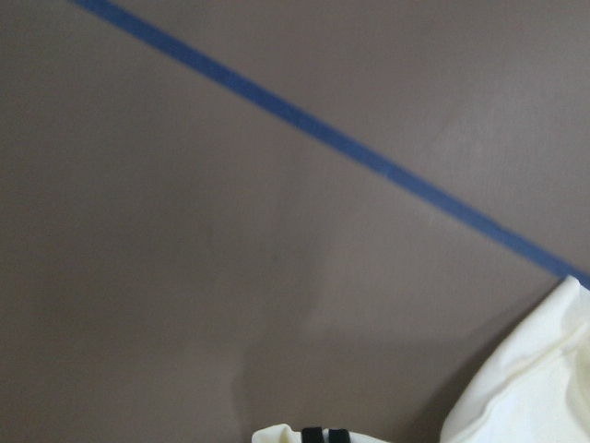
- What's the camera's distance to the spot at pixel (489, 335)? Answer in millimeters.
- Approx. 221 millimeters.
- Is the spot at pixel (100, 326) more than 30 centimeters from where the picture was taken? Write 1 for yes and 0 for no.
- 0
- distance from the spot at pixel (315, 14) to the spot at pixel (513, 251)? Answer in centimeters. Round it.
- Approx. 17 centimeters.
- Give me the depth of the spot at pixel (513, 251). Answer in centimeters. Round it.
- Approx. 23 centimeters.
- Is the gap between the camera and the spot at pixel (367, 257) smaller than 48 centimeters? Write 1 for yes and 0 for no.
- 1
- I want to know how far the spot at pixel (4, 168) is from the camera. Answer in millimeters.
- Approx. 192 millimeters.
